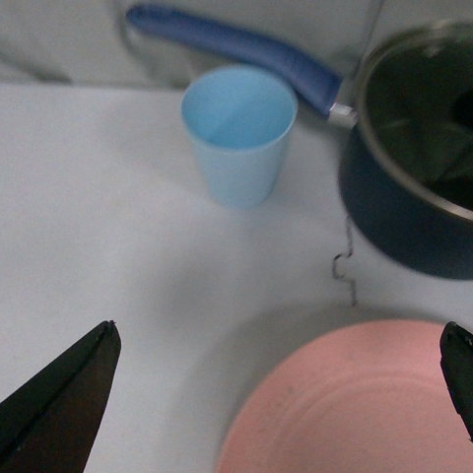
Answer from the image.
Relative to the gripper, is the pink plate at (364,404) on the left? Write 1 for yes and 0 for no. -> 0
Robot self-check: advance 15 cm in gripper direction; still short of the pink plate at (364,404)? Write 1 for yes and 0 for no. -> 0
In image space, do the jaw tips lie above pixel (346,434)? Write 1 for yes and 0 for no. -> 1
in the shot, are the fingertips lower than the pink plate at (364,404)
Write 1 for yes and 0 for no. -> 0
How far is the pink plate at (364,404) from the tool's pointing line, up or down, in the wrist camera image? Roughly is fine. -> Down: 14 cm
